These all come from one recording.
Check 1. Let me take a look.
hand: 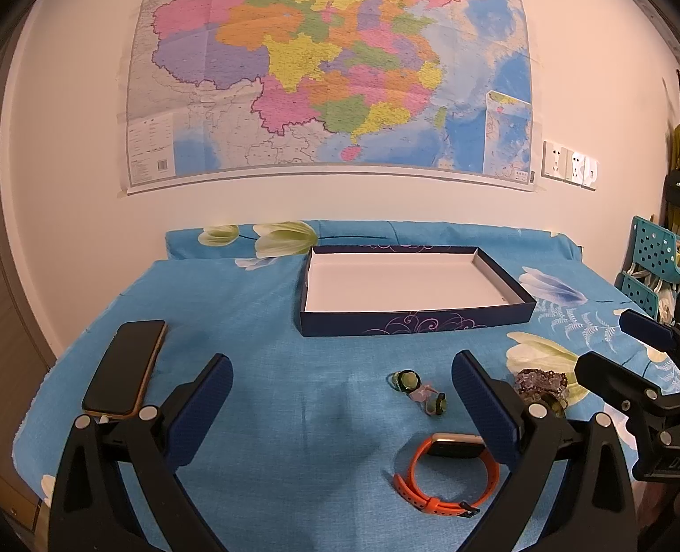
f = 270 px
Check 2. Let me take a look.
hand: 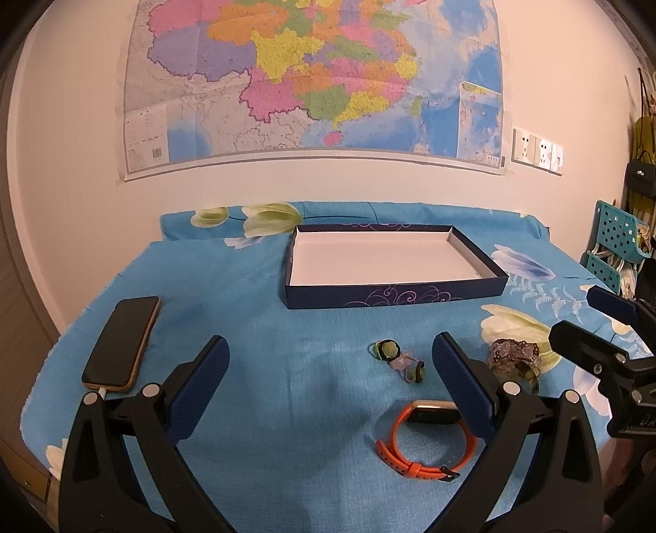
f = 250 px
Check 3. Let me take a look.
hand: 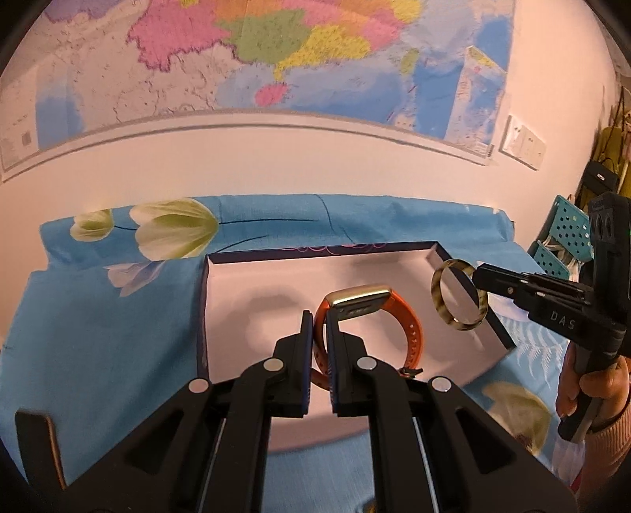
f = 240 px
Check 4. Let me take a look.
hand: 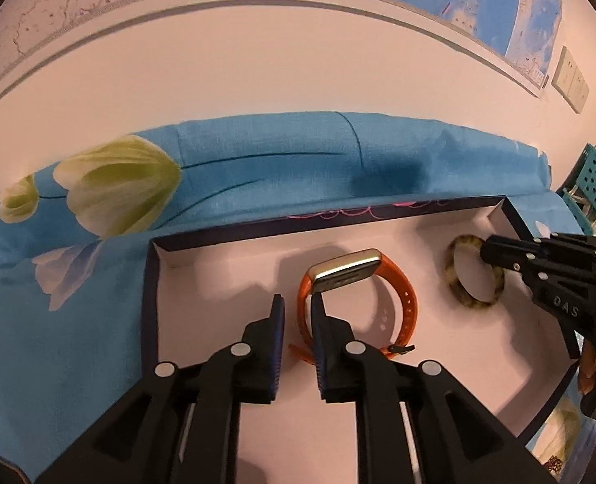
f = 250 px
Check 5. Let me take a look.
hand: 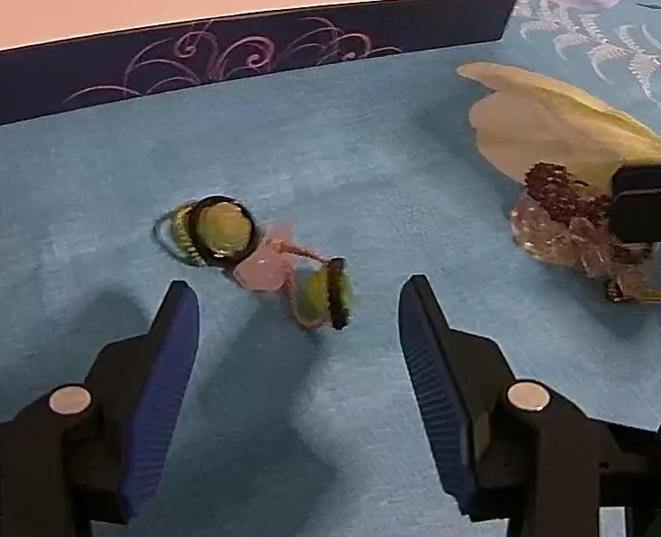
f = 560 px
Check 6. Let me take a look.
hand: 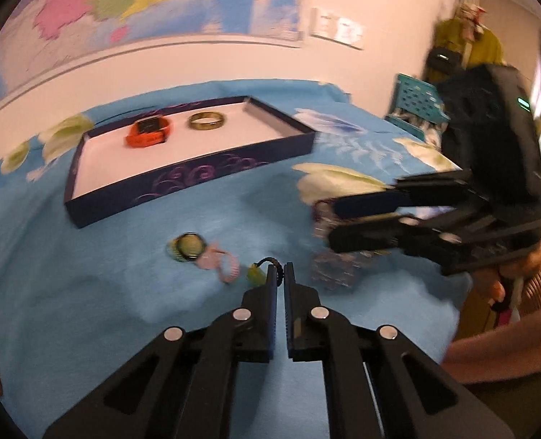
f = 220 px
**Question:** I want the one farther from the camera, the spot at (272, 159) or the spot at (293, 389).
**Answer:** Between the spot at (272, 159) and the spot at (293, 389), the object deeper in the scene is the spot at (272, 159).

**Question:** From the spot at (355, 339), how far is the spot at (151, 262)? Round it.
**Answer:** The distance of the spot at (355, 339) from the spot at (151, 262) is about 6 inches.

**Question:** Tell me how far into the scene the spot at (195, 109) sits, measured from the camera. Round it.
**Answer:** From the viewpoint of this photo, the spot at (195, 109) is 13 inches away.

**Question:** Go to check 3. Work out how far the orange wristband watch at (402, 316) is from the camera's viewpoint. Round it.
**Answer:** From the look of it, the orange wristband watch at (402, 316) is 5 inches from the camera.

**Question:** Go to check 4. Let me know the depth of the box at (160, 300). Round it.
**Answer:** The box at (160, 300) sits 5 inches from the camera.

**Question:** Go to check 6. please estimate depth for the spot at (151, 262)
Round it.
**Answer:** From where the picture was taken, the spot at (151, 262) is about 6 inches away.

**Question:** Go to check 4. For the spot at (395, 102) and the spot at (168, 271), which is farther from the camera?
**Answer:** Between the spot at (395, 102) and the spot at (168, 271), the one lying at greater depth is the spot at (395, 102).

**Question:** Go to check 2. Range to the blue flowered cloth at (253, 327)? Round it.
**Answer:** The z-distance from the camera to the blue flowered cloth at (253, 327) is 10 inches.

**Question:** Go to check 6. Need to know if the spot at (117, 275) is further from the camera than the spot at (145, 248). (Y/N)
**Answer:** N.

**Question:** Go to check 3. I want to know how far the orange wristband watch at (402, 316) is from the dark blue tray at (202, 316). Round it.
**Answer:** The dark blue tray at (202, 316) lies at a distance from the orange wristband watch at (402, 316) of about 6 inches.

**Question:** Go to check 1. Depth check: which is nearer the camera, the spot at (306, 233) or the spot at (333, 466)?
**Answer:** Of the spot at (333, 466) and the spot at (306, 233), the one nearer the lens is the spot at (333, 466).

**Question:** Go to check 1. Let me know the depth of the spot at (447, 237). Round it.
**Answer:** The spot at (447, 237) sits 20 inches from the camera.

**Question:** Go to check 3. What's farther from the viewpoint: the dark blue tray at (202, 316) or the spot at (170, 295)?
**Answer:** Comparing the spot at (170, 295) and the dark blue tray at (202, 316), the more distant object is the spot at (170, 295).

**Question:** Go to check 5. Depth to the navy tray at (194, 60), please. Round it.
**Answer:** Seen from the camera, the navy tray at (194, 60) lies at a depth of 8 inches.

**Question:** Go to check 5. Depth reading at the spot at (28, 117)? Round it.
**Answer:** From the lens, the spot at (28, 117) is about 7 inches away.

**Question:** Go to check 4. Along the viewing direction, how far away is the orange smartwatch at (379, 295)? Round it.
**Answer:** The distance between the lens and the orange smartwatch at (379, 295) is 6 inches.

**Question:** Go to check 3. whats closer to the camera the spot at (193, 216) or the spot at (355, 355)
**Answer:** Of the spot at (193, 216) and the spot at (355, 355), the lower depth value goes to the spot at (355, 355).

